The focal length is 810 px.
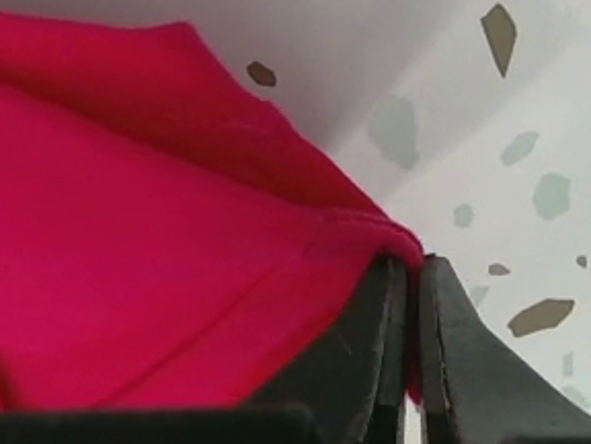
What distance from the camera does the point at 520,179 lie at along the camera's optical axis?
211mm

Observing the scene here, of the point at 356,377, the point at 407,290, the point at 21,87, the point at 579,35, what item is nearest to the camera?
the point at 356,377

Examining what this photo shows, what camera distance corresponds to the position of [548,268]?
0.753 feet

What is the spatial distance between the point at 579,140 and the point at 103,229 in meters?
0.12

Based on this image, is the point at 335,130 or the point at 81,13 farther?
the point at 335,130

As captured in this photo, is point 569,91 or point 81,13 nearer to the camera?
point 81,13

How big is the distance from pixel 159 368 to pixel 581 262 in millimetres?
122

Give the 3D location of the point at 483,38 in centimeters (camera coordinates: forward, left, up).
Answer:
(18.7, -4.4, 4.4)

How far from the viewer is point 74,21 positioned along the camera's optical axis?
174 mm

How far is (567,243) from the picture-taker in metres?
0.23

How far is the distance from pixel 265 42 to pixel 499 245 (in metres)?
0.09

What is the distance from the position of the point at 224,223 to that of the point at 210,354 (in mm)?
34

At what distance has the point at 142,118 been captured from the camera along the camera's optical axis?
0.17 meters

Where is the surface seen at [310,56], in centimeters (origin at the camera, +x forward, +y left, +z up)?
(18.4, -0.4, 3.8)

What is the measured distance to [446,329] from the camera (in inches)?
4.07

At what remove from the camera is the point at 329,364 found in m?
0.09

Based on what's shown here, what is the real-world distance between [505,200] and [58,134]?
0.11 metres

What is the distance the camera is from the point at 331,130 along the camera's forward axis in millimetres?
196

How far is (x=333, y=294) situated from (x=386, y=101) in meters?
0.05

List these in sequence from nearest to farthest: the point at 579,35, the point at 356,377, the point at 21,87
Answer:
the point at 356,377 < the point at 21,87 < the point at 579,35

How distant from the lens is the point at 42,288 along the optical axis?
18.3cm

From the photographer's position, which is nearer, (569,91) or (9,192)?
(9,192)

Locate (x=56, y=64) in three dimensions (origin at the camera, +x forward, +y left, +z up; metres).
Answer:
(0.162, 0.045, 0.030)
